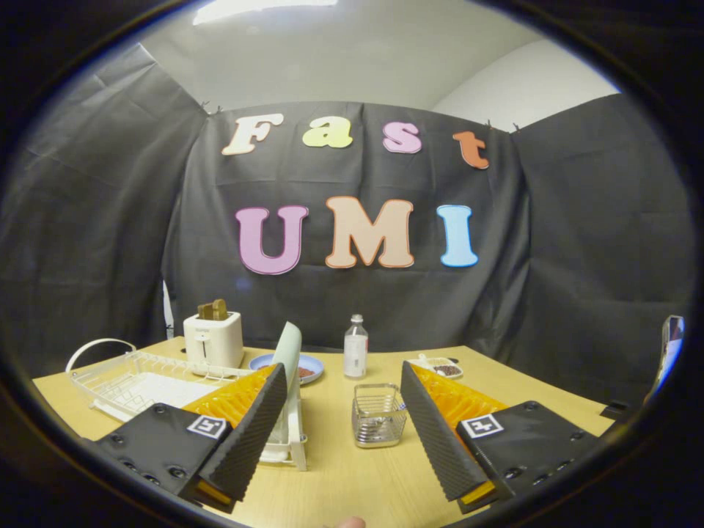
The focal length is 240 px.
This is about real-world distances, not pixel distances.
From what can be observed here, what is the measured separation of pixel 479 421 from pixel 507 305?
3.900 ft

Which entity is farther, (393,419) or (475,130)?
(475,130)

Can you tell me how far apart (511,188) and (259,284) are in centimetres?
135.4

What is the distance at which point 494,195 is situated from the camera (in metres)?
1.064

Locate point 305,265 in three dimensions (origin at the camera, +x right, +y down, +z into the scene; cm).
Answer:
(-18.7, 0.4, 95.1)

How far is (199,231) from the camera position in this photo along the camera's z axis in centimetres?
85.1

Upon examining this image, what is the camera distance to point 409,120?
3.509 feet

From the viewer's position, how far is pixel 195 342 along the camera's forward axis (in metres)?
0.445

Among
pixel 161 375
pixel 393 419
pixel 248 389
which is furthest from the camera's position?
pixel 161 375

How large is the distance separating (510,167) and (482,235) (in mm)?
545

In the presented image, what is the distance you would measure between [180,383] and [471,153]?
5.323ft

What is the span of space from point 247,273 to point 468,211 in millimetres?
1048

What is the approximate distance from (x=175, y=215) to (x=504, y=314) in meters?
1.627

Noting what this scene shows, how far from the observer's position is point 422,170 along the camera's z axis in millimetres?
1039

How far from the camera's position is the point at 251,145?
3.062 ft

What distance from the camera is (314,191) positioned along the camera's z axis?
964 mm

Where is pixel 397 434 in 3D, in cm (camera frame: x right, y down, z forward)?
(7.1, 29.9, 27.3)

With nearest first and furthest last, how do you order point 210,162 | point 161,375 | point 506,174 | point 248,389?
point 248,389
point 161,375
point 210,162
point 506,174

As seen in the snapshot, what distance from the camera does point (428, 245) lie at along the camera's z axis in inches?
40.14

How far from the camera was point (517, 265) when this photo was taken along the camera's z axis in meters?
1.019

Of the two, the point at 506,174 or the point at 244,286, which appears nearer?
the point at 244,286

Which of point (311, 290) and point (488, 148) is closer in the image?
point (311, 290)

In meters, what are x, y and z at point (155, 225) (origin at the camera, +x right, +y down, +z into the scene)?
(-0.827, -0.199, 0.746)
